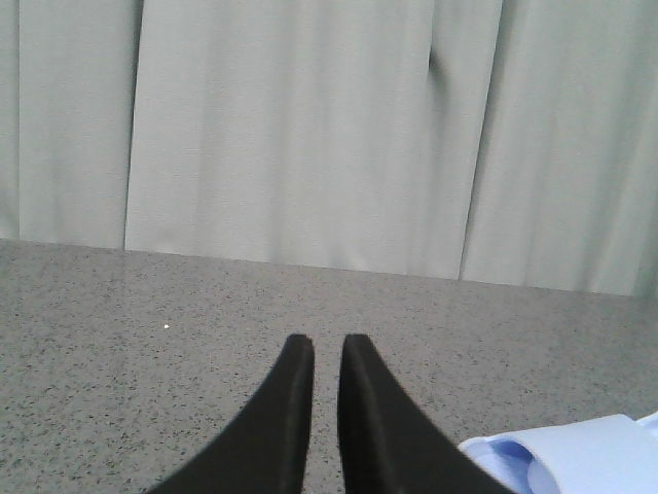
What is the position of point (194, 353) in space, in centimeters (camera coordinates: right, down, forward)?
(-11.2, 10.6, 42.4)

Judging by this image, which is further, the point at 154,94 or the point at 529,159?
the point at 529,159

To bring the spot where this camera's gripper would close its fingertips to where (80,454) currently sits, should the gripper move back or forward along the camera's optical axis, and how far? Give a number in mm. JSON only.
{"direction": "forward", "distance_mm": 185}

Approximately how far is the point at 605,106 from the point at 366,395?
0.718 meters

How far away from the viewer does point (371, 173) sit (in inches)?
25.62

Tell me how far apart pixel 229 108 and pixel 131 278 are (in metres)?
0.224

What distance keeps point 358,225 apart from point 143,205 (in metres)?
0.271

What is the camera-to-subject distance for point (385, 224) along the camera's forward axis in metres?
0.667

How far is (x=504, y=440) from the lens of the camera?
310 millimetres

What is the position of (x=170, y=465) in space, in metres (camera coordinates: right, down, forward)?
(-0.094, 0.141, 0.302)

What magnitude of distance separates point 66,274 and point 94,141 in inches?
6.21

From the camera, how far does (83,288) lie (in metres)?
0.512

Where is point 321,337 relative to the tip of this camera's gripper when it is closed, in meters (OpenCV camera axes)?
(-0.007, 0.071, 0.362)

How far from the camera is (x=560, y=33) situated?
624mm

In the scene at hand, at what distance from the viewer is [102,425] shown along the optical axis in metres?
0.327

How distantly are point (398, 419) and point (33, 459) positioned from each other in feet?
0.977

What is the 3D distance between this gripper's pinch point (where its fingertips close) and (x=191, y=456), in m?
0.238

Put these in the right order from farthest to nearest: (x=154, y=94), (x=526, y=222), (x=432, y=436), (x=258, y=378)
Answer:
(x=526, y=222) → (x=154, y=94) → (x=258, y=378) → (x=432, y=436)

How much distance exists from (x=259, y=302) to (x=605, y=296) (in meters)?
0.486

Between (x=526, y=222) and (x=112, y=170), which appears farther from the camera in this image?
(x=526, y=222)

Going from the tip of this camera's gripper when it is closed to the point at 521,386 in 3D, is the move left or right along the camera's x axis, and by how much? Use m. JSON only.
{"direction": "right", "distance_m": 0.167}

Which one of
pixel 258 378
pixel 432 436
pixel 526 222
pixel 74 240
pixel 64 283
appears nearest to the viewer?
pixel 432 436

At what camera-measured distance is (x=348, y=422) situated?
0.097 metres

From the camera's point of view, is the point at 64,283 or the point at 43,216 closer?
the point at 64,283

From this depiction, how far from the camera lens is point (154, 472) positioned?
0.295 metres

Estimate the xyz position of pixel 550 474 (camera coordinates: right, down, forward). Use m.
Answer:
(0.119, 0.134, 0.276)

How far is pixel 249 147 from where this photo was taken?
61.8 cm
